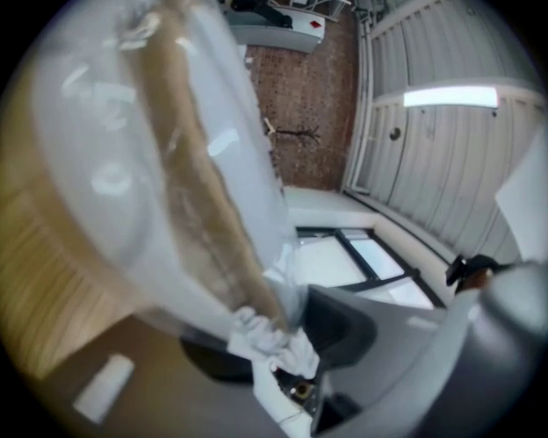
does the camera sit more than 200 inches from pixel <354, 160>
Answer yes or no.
No.
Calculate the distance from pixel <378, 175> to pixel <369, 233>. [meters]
Approx. 1.101 meters.
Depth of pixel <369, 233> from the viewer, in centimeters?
Approx. 175.9 centimeters.
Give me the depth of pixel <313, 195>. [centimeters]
Approx. 212.5 centimeters.
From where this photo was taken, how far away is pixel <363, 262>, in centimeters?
Approx. 115.7 centimeters.
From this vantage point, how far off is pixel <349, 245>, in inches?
Approx. 54.7 inches.
